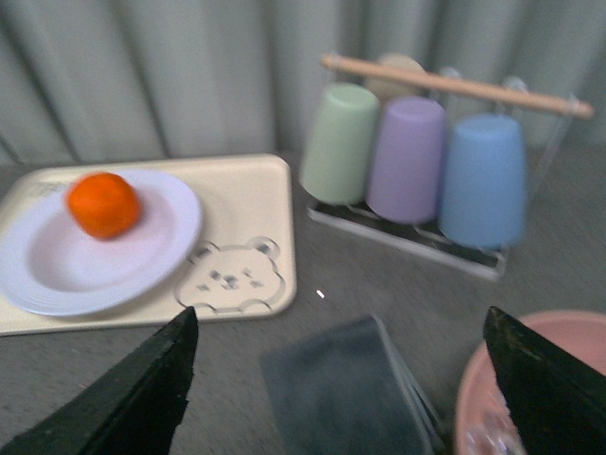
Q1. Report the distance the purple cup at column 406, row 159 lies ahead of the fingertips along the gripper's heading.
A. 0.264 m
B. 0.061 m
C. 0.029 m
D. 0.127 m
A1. A

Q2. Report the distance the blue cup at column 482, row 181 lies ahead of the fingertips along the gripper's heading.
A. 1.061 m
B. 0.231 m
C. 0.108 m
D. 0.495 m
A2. B

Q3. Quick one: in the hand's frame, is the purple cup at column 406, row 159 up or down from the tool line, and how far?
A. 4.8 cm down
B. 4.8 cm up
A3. A

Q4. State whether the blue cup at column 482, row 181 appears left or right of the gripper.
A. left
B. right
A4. B

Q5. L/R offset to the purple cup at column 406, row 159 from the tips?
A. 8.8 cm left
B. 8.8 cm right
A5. B

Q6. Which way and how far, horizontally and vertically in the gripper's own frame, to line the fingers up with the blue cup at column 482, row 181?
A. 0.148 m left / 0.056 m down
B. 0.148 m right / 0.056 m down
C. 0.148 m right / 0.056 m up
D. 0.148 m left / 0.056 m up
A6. B

